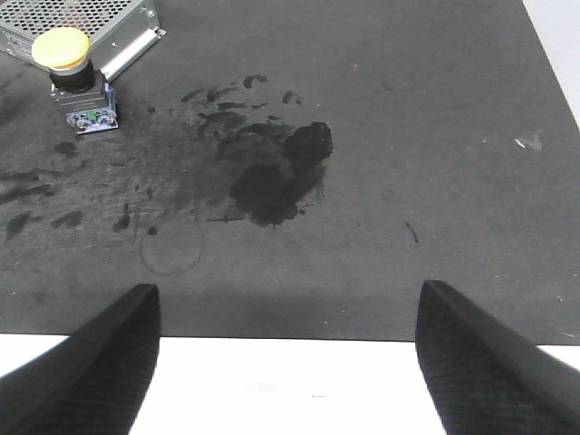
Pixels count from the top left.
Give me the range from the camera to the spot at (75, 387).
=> 7.4 cm.
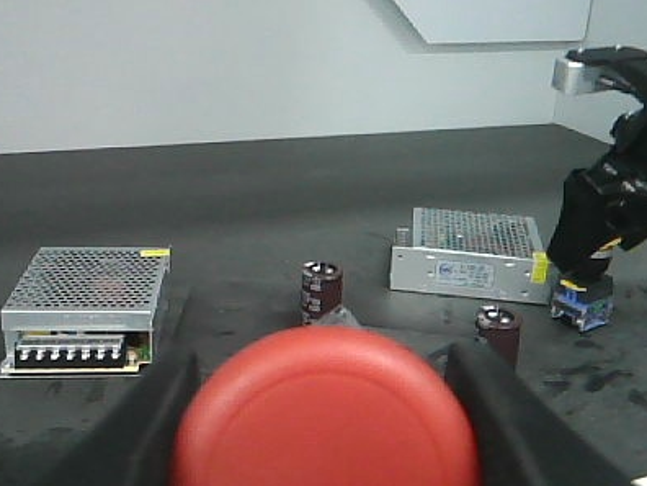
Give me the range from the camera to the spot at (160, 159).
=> 96.8 cm.
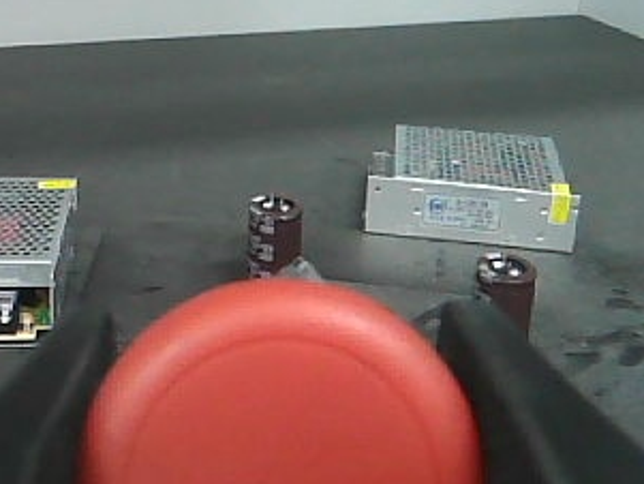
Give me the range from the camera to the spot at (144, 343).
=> 9.9 cm.
